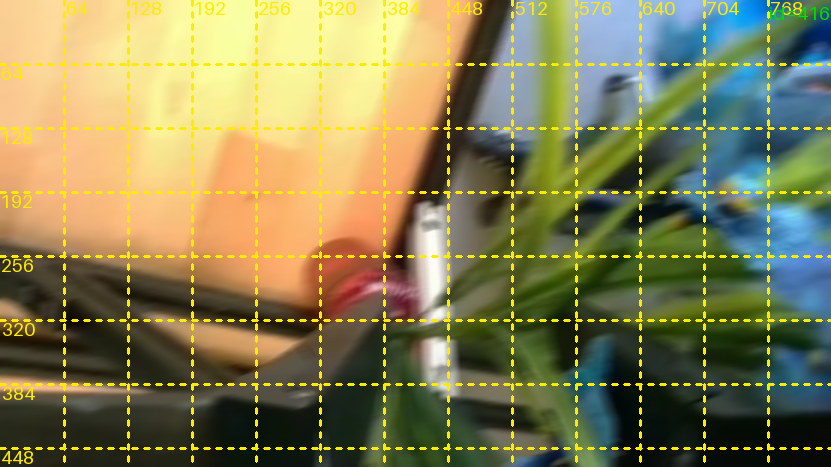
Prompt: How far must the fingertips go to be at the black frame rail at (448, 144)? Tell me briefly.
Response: 9.8 inches, roughly.

